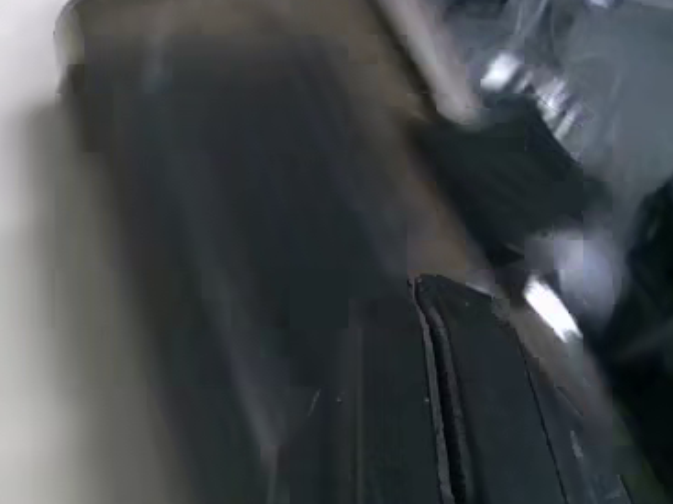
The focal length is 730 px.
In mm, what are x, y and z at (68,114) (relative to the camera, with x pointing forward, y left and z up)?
(184, 68, 35)

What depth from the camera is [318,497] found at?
61 millimetres

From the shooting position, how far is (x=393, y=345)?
74 millimetres

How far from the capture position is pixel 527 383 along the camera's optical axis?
0.227 feet

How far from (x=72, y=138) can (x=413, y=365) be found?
0.135 m

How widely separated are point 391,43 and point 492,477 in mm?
132

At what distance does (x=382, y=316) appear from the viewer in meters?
0.079

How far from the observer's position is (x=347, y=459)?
0.064 meters

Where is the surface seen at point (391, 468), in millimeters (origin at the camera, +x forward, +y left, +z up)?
(63, -5, -19)

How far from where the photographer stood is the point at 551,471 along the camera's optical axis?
0.062 m

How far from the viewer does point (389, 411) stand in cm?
6.7

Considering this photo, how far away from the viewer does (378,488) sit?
0.061 metres

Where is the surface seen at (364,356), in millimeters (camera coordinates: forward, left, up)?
(73, -3, -11)

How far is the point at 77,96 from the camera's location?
16.9cm

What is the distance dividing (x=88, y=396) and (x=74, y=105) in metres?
0.070
